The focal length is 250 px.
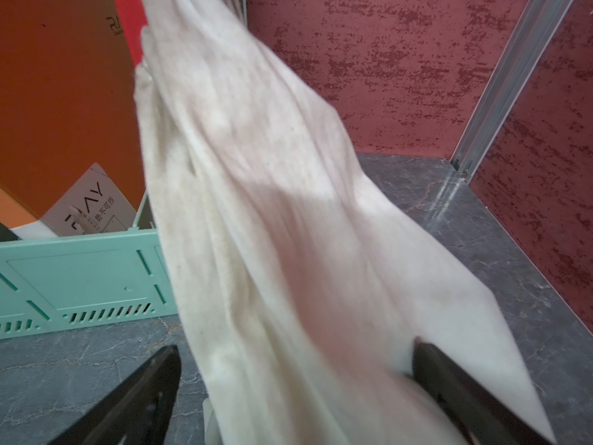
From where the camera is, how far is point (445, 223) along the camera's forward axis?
314 mm

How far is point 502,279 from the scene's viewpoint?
0.849 feet

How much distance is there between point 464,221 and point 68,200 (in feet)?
1.291

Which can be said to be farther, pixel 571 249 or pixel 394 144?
pixel 394 144

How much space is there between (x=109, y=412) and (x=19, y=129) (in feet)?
0.517

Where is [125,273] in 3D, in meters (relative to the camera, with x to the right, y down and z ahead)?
(-0.117, 0.032, 0.169)

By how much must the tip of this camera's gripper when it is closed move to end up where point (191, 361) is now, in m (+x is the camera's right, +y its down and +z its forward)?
(-0.078, 0.047, 0.090)

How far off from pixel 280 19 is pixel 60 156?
31.2cm

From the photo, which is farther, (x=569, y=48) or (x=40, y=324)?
(x=569, y=48)

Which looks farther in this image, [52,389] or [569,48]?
[569,48]

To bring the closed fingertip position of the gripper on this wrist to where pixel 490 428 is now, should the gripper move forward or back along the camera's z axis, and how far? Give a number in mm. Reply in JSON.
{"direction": "back", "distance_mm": 37}

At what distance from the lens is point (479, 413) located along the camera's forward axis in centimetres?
6.2

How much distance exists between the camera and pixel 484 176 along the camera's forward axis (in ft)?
1.427

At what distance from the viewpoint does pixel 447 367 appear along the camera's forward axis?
0.078 m

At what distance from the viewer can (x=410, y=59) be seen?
1.211ft

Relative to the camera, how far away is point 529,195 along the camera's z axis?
1.167 feet

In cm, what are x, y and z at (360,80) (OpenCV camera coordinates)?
(10.0, -20.6, 38.6)

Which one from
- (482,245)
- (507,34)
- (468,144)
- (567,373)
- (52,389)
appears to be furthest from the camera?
(468,144)

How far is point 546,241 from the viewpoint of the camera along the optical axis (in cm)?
33.0

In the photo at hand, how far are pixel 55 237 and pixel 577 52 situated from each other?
0.539m

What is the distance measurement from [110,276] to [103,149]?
0.092 metres

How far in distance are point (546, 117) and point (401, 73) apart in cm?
19.7

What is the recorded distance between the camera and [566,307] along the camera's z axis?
0.788 feet

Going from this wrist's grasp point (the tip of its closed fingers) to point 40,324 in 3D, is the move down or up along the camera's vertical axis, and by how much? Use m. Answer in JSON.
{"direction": "down", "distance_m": 0.022}

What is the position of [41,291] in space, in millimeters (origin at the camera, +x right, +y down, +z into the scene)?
(-170, 43, 164)

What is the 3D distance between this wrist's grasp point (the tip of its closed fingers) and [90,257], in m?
0.144

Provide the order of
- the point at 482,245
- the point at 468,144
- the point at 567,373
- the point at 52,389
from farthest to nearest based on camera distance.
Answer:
the point at 468,144, the point at 482,245, the point at 567,373, the point at 52,389
